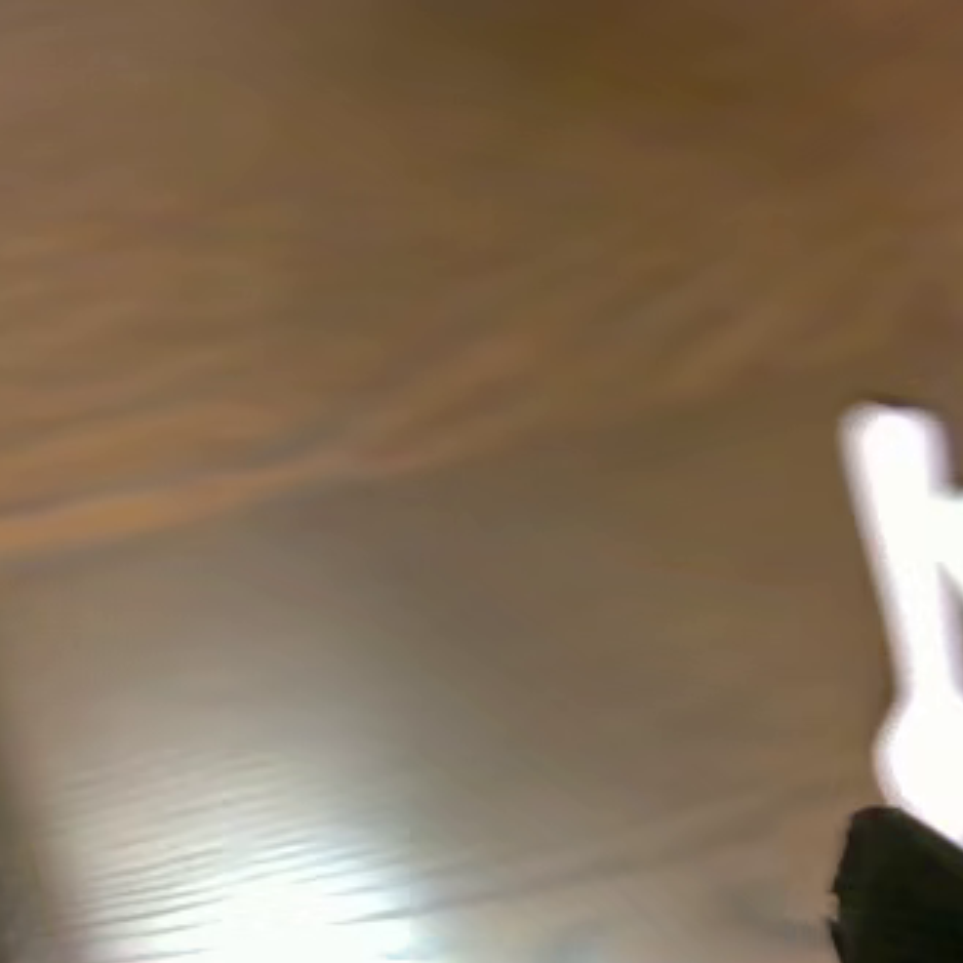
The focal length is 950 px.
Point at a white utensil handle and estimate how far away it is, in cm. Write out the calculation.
Pixel: (894, 452)
Endpoints: (887, 407), (935, 695)
Size in pixels = √((935 - 887)² + (695 - 407)²) = 292 px
Actual size ≈ 10.7 cm
Depth = focal length · actual size / size in pixels = 950 · 10.7 / 292 = 34.8 cm
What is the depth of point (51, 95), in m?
0.349
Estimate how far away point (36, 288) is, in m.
0.352
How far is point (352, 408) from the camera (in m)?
0.350
